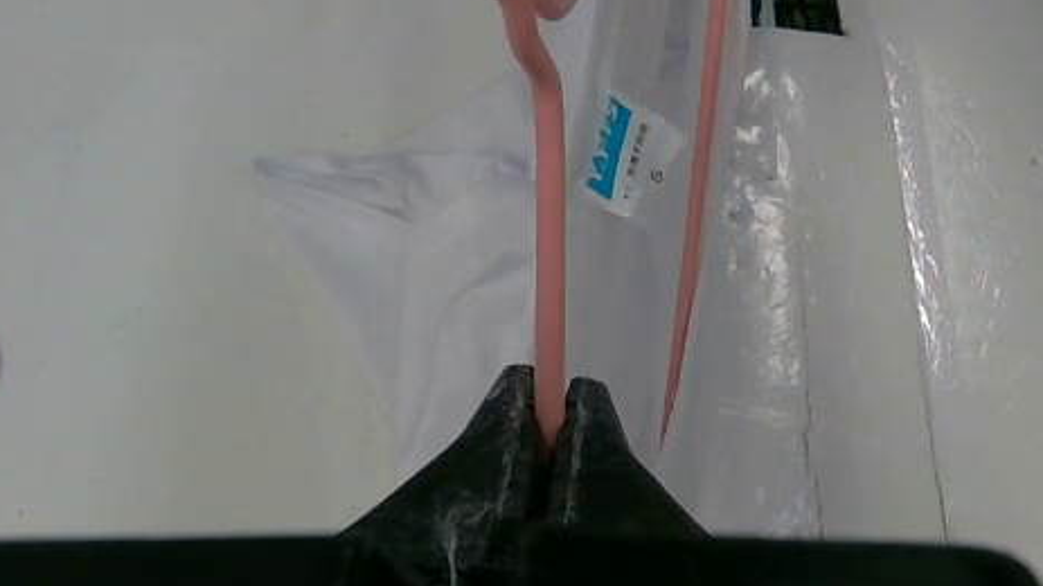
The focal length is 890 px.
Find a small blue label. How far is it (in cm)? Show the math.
Pixel: (620, 118)
Endpoints: (599, 192), (620, 103)
Span in the image = √((620 - 599)² + (192 - 103)²) = 91 px
Real span ≈ 2.0 cm
Depth = focal length · real span / span in the image = 890 · 2.0 / 91 = 19.6 cm
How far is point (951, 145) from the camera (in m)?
0.48
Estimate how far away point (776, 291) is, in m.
0.45
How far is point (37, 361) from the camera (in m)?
0.45
